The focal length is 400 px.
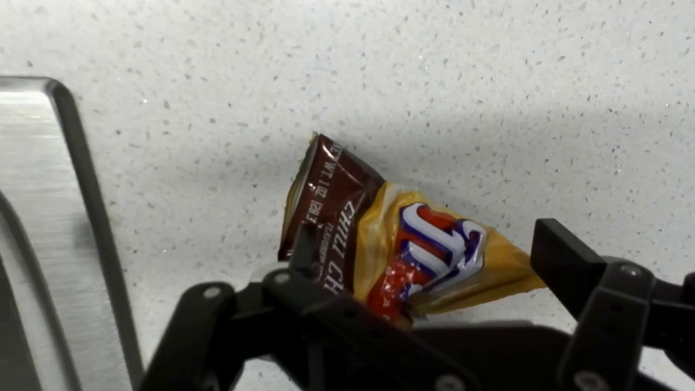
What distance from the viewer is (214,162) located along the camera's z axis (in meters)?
0.185

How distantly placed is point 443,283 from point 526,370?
0.084 m

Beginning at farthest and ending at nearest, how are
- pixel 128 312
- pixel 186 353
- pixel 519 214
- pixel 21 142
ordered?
pixel 519 214
pixel 128 312
pixel 21 142
pixel 186 353

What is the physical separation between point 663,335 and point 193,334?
12.3 centimetres

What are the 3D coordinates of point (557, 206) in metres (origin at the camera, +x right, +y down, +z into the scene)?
(0.121, 0.009, 0.232)

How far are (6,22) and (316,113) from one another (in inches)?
4.96

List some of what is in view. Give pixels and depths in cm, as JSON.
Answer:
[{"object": "packet", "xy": [375, 239], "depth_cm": 16.6}]

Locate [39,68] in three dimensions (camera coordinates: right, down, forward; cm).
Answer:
(-12.7, -5.0, 16.1)

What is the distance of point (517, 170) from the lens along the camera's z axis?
219mm

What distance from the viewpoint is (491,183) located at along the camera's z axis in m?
0.218

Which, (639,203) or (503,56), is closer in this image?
(503,56)

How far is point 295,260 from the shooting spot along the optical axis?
127mm

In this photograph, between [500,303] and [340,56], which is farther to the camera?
[500,303]

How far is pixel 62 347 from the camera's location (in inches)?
7.69

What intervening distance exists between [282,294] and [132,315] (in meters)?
0.136

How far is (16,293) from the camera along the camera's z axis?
0.616ft

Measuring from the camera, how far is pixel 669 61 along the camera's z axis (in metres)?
0.218

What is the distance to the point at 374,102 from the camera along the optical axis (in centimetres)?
19.3
